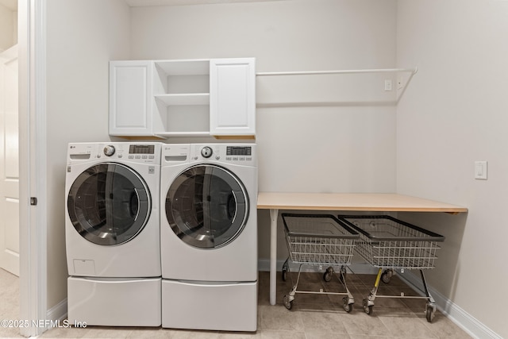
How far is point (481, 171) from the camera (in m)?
1.441
